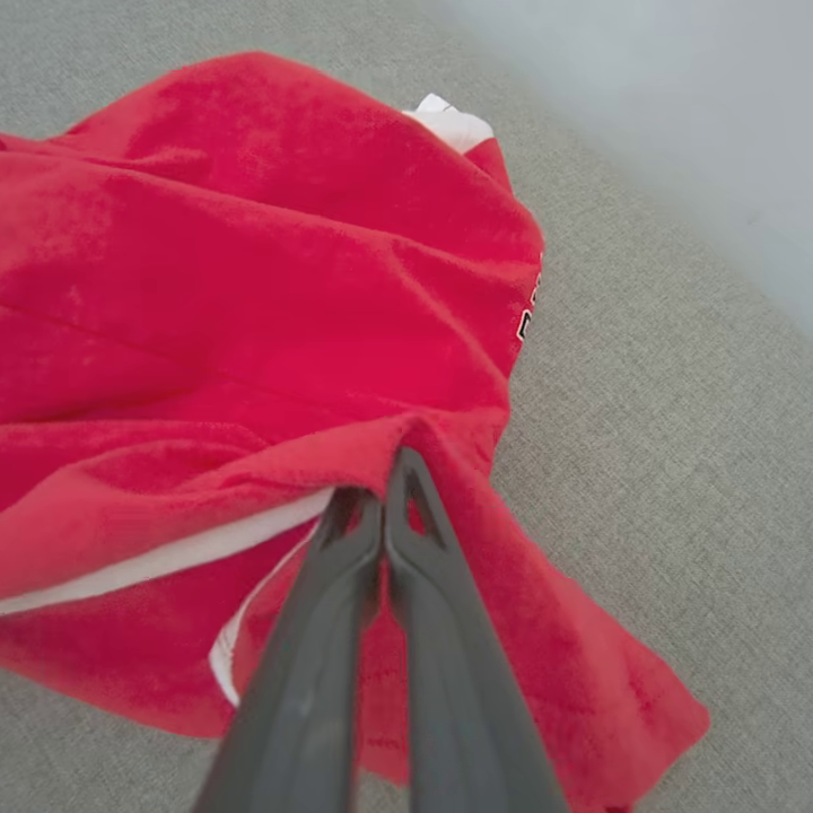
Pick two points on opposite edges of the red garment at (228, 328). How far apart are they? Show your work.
Actual size ≈ 19.5 cm
Endpoints: (164, 727), (272, 57)
Apparent size = √((272 − 164)² + (727 − 57)²) = 679 px
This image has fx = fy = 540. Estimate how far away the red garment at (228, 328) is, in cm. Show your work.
Distance from the camera = focal length × actual size ÷ apparent size = 540 × 19.5 ÷ 679 = 15.5 cm
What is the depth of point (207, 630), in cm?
14.5
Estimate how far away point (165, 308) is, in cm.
15.7
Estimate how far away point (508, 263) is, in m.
0.19
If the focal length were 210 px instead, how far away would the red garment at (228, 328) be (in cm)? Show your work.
Distance from the camera = focal length × actual size ÷ apparent size = 210 × 19.5 ÷ 679 = 6.0 cm
